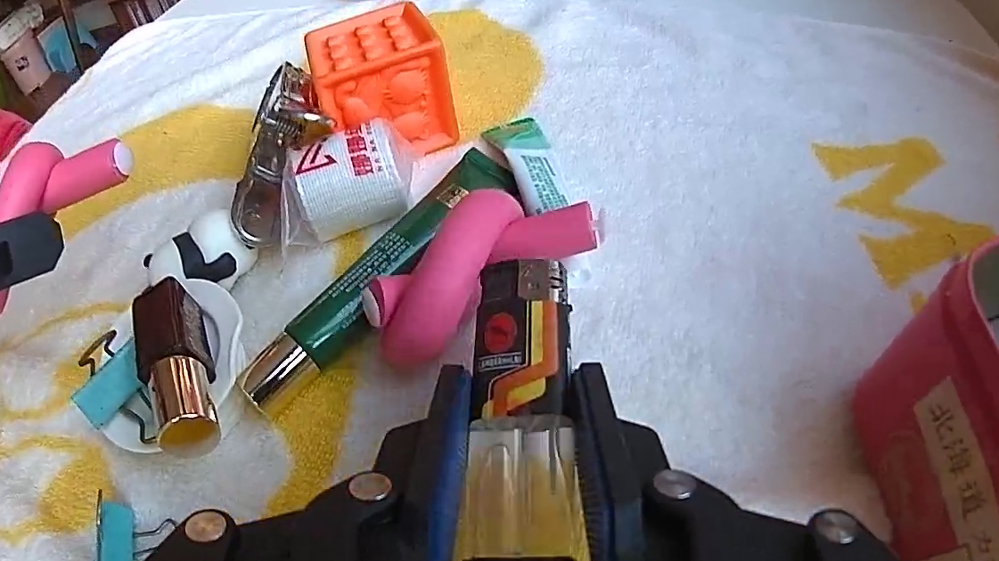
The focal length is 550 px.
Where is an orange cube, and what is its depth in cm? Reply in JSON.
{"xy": [387, 71], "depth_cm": 20.4}
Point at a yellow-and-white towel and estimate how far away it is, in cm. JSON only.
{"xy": [708, 134], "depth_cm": 22.7}
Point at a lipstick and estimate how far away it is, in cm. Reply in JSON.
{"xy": [177, 365], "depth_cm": 13.0}
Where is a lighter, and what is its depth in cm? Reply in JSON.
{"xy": [522, 401], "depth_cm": 11.1}
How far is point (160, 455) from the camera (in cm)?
14.5
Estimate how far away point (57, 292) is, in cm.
20.5
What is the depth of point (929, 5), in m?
0.321
